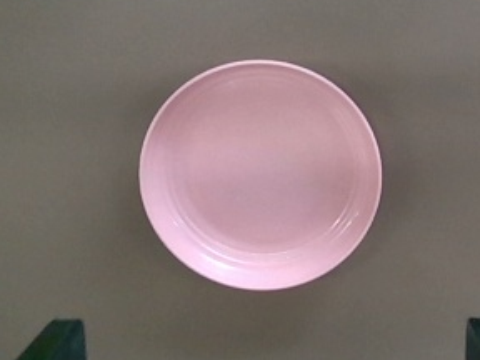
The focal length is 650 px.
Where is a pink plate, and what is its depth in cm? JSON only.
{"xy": [259, 164], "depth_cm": 55.1}
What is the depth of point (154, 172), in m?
0.54
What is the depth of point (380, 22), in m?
0.53
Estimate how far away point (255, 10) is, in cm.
52.7
